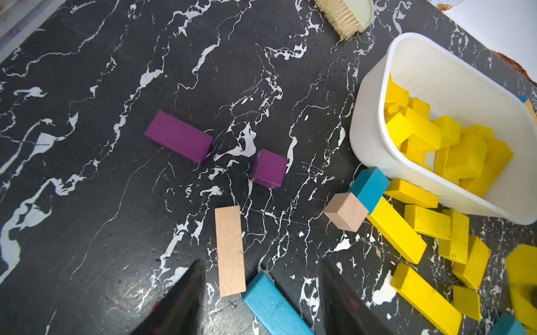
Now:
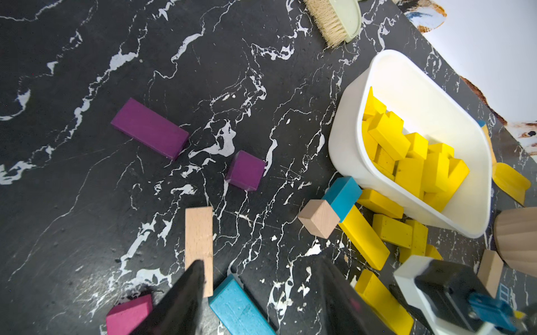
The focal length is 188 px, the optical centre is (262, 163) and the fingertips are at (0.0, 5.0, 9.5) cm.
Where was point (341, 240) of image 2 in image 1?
[371, 233]
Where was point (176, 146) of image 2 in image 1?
[202, 151]
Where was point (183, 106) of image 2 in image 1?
[205, 113]
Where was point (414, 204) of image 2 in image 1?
[450, 192]
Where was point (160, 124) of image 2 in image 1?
[186, 131]
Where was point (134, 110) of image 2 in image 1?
[164, 121]
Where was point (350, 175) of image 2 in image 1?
[375, 166]
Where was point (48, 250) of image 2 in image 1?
[100, 252]
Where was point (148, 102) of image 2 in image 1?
[175, 112]
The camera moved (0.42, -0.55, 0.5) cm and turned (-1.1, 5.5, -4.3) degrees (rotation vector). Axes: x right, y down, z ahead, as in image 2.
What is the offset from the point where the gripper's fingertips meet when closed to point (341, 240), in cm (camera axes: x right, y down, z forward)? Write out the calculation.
In image 1: (371, 233)
Lens distortion: small
With the camera's turn undone = (371, 233) rotated by (1.1, -5.5, 4.3) degrees = (342, 233)
Parallax in y = 233 − 240 = -7 px, too small to triangulate
Depth by eye ≈ 24.3 cm
Right of the camera ≈ 10.2 cm
Down from the camera ≈ 9.3 cm
Offset = (right, down, depth) − fingertips = (10.2, 9.3, 24.3) − (0.0, 5.0, 9.5) = (10.2, 4.3, 14.8) cm
Is that point where the fingertips would close? no
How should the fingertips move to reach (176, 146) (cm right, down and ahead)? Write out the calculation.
In image 1: (202, 151)
Lens distortion: small
With the camera's turn undone = (202, 151) rotated by (1.1, -5.5, 4.3) degrees = (183, 142)
Parallax in x = 183 − 176 = 7 px, too small to triangulate
Depth by eye ≈ 17.8 cm
Right of the camera = (x − centre x) × depth / focal length = (176 − 262) × 17.8 / 188 = -8.1 cm
Down from the camera = (y − centre y) × depth / focal length = (146 − 163) × 17.8 / 188 = -1.6 cm
Offset = (right, down, depth) − fingertips = (-8.1, -1.6, 17.8) − (0.0, 5.0, 9.5) = (-8.1, -6.6, 8.3) cm
Is that point where the fingertips would close? no
